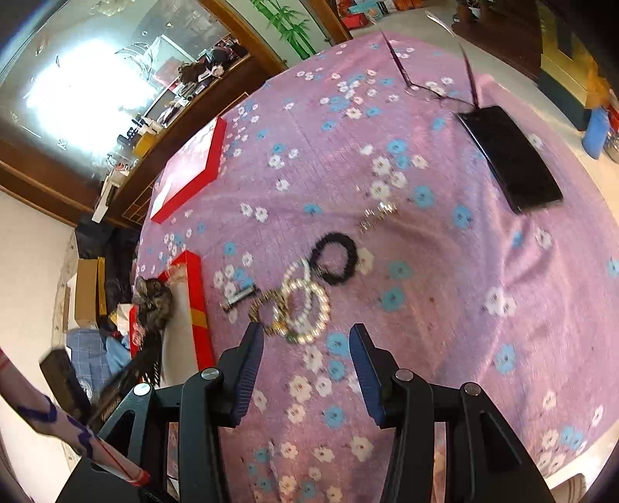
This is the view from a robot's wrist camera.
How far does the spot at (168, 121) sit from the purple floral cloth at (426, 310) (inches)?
40.1 in
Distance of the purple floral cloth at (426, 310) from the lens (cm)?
19.0 cm
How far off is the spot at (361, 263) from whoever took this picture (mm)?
237 mm
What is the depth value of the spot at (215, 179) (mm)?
448 mm
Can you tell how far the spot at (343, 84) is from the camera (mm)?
353 mm
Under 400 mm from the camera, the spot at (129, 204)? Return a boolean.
false
